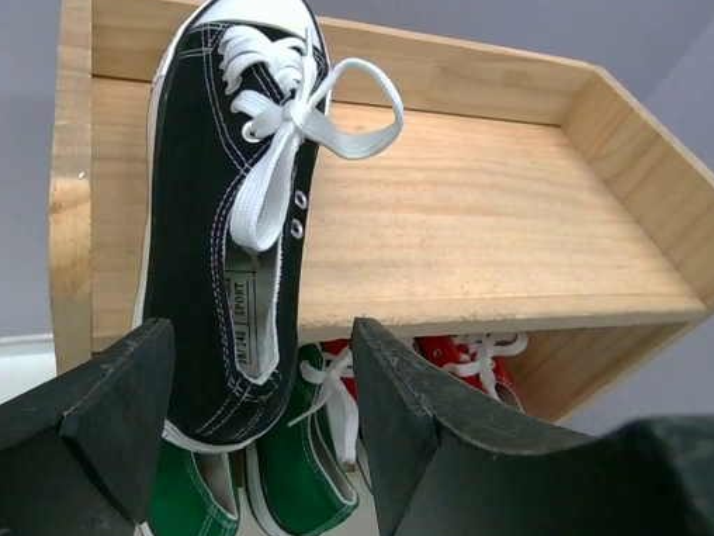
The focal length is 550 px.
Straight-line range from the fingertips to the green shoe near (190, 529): 23.9 cm.
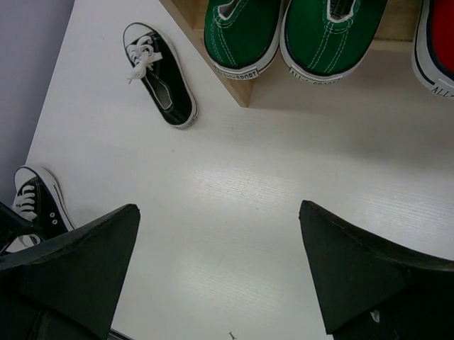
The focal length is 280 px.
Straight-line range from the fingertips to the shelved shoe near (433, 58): 17.2 cm.
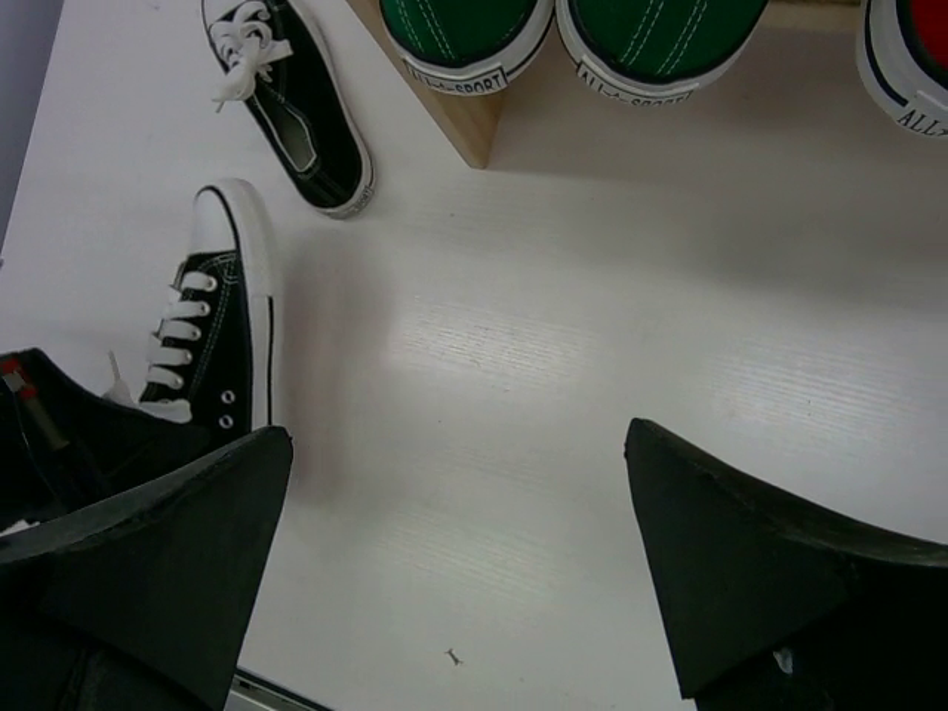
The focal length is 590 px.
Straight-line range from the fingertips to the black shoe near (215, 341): 29.8 cm.
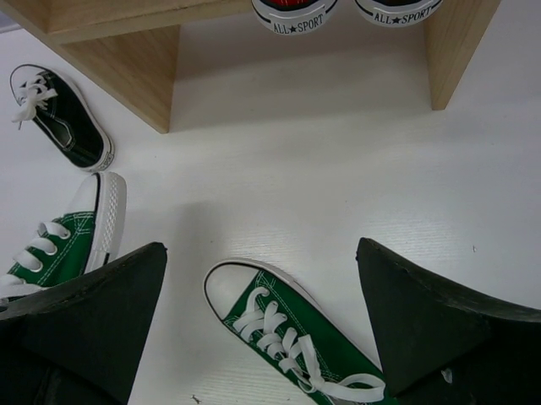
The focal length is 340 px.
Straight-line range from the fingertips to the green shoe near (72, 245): 23.0 cm.
